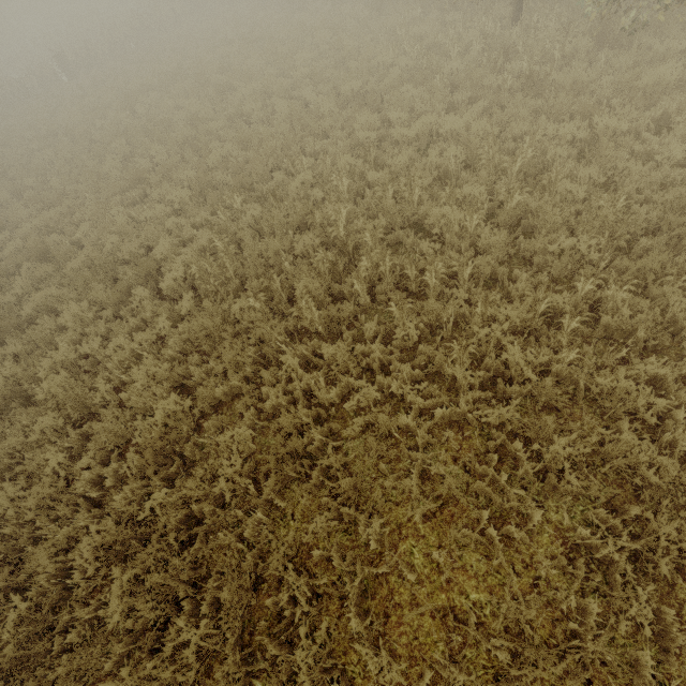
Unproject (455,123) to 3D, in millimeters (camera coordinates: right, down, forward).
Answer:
(2444, -4783, 7484)

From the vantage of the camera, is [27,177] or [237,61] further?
[237,61]

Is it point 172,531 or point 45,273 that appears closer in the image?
point 172,531

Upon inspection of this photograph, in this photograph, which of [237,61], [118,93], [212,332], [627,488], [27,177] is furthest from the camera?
[118,93]

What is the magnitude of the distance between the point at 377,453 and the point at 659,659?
114 inches

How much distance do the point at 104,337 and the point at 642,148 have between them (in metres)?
10.9

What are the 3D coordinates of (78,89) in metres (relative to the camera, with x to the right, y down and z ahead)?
(-15.61, -14.98, 20.27)

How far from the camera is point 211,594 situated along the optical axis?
374 centimetres

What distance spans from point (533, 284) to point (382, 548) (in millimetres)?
4214

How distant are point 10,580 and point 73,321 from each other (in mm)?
4624

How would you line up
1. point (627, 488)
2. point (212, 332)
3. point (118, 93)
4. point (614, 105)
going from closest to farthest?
point (627, 488), point (212, 332), point (614, 105), point (118, 93)

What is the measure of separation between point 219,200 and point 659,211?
868 centimetres

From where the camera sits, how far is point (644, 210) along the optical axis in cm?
502

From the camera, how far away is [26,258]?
964 centimetres

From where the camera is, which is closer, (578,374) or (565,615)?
(565,615)

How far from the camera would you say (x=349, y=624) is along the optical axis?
10.9 ft

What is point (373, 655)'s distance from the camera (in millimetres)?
3002

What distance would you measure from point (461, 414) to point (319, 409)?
1.85m

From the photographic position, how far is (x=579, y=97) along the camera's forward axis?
7.21m

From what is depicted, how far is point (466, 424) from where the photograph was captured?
439cm

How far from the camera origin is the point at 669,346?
169 inches

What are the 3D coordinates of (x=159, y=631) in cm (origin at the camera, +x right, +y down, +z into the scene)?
(-213, 335, 398)

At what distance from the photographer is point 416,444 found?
4418 millimetres
